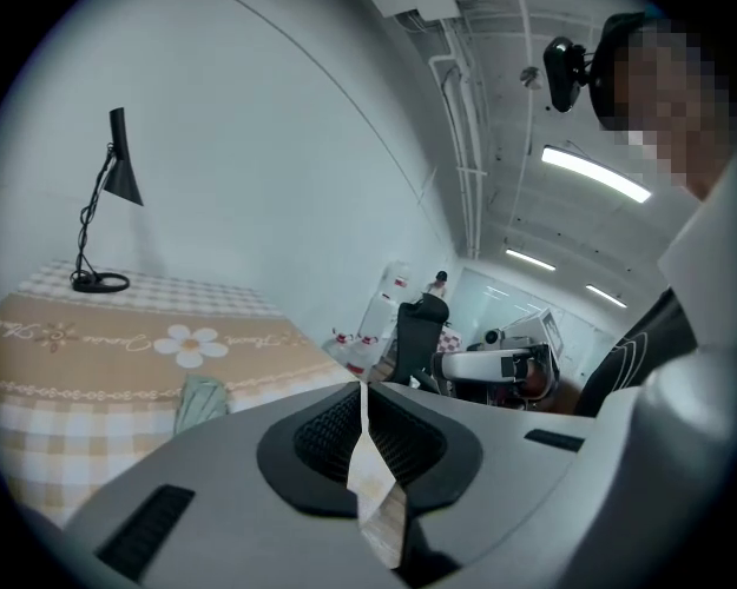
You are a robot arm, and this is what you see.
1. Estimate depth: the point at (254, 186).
about 2.3 ft
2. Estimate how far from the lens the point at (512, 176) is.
about 7.0 ft
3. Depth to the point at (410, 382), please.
about 3.4 ft
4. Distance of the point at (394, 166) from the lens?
about 4.4 ft
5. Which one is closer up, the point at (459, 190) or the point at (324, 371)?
the point at (324, 371)
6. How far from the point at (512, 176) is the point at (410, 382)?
about 11.3 ft
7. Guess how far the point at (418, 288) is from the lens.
about 9.5 ft
